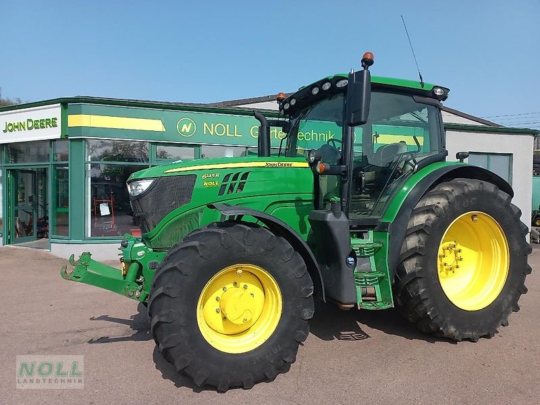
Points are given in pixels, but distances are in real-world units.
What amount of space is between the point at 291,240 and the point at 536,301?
4276 millimetres

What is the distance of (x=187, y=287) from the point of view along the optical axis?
3049 millimetres

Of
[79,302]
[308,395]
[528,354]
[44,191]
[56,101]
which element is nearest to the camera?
[308,395]

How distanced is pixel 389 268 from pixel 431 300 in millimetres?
506

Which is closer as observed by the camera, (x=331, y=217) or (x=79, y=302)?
(x=331, y=217)

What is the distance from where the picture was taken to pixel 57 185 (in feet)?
31.9

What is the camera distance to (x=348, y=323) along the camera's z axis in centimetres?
469

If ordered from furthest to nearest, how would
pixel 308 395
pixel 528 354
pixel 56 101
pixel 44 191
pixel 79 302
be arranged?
pixel 44 191, pixel 56 101, pixel 79 302, pixel 528 354, pixel 308 395

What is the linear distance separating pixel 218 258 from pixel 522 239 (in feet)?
11.0

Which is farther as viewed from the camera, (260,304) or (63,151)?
(63,151)

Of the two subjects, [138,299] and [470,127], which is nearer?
[138,299]

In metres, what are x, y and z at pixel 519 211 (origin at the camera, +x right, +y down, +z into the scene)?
(2.72, 0.10, 4.45)

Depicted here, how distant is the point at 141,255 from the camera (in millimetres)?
3678

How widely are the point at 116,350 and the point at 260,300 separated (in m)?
1.64

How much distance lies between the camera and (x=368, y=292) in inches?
148

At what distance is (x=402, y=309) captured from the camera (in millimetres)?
4023

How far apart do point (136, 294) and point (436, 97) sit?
12.2 ft

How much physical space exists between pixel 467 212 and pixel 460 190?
242mm

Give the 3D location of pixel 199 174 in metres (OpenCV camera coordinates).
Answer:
(-0.66, -0.26, 3.82)

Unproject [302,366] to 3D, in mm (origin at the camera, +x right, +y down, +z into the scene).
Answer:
(281, 1434, 3572)

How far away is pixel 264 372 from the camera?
3174 mm

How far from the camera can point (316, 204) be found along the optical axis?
13.4 ft

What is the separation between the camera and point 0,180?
1099 cm
